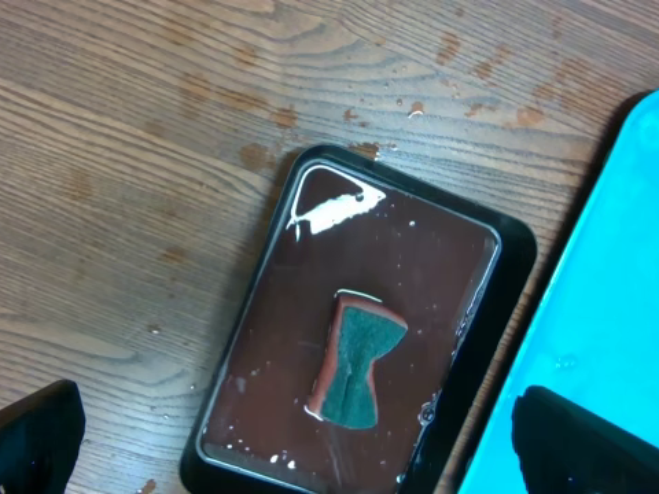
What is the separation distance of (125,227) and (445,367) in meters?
0.273

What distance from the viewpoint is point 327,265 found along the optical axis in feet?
1.129

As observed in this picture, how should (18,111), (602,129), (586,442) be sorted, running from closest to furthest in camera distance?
(586,442) < (18,111) < (602,129)

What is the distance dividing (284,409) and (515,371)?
0.190m

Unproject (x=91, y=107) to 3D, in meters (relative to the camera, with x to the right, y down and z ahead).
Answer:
(-0.173, -0.101, 0.311)

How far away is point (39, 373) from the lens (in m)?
0.325

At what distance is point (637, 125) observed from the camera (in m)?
0.364

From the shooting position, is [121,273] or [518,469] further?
[518,469]

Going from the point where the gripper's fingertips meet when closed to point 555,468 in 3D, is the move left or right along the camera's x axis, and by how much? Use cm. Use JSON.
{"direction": "right", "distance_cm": 4.9}

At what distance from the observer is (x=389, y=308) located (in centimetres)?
35.5

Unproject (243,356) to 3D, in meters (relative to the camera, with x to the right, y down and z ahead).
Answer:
(-0.067, 0.085, 0.343)

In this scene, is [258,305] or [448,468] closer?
[258,305]

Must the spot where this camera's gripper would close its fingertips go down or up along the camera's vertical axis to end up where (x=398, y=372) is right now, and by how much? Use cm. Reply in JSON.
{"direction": "down", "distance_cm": 6.7}

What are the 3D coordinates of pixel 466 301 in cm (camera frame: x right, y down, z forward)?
(10.8, 4.3, 36.3)

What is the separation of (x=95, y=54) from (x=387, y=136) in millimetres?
222

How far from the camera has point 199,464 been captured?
0.343 metres

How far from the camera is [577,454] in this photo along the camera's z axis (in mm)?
78

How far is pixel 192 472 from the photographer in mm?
333

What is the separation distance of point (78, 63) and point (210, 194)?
0.431ft

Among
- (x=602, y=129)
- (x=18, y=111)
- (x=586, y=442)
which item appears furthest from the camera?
(x=602, y=129)

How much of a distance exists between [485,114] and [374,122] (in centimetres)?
8.7

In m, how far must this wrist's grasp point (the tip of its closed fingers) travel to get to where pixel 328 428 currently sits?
0.287

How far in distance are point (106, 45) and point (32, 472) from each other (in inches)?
12.40

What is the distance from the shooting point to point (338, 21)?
329mm

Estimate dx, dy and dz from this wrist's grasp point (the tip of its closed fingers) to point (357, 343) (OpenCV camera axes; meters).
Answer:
(0.028, 0.037, 0.236)

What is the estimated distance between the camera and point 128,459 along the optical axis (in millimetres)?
342

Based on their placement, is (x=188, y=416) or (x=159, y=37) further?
(x=188, y=416)
